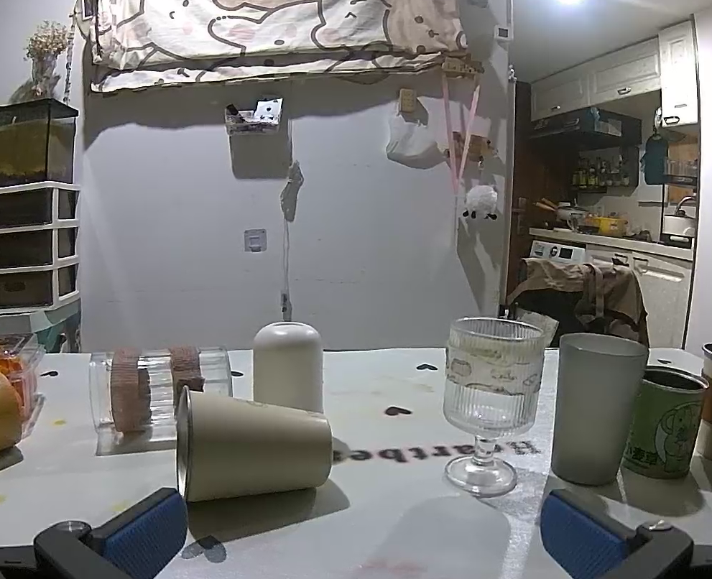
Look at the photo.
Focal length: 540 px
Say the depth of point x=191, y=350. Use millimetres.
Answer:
469 millimetres.
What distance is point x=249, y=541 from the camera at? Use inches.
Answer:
11.9 inches.
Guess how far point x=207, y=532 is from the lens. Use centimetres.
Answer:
30.7 centimetres.
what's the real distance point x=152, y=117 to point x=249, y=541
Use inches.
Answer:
46.5 inches.
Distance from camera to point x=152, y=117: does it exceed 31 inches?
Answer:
Yes.
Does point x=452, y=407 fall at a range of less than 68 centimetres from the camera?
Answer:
Yes.
